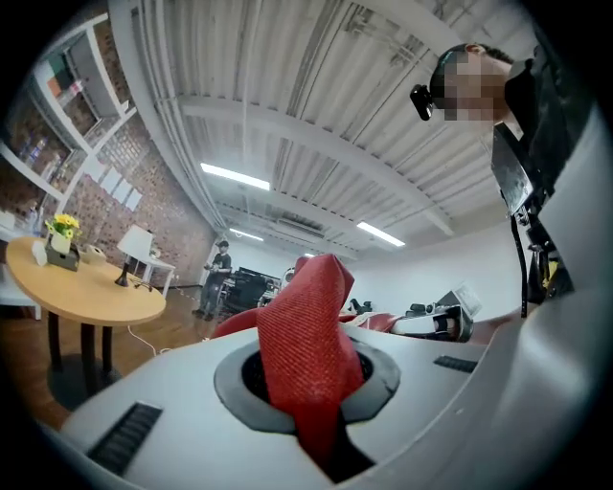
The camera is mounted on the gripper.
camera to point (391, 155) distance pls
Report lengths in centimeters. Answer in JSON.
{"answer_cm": 162.8}
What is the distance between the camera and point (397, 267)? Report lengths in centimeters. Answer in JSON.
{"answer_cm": 360.6}
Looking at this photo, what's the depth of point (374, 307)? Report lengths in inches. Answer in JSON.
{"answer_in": 152.9}
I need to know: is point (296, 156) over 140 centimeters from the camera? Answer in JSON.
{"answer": true}
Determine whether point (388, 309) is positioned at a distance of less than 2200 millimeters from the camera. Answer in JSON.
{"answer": false}
